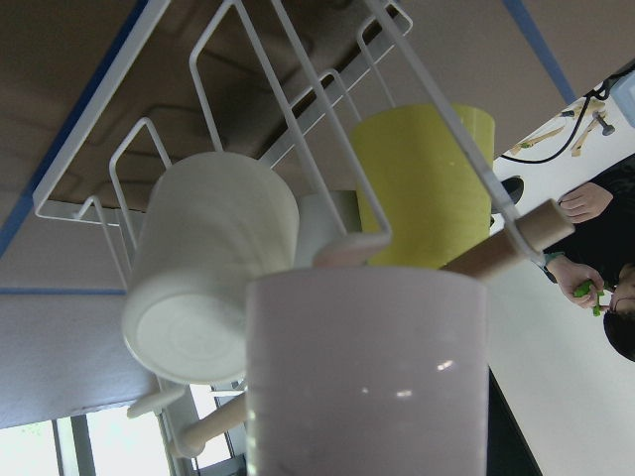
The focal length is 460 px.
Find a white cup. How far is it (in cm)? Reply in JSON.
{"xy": [207, 279], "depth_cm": 15.0}
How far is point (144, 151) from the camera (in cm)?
29.4
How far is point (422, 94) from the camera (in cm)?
35.6
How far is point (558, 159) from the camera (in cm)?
84.8
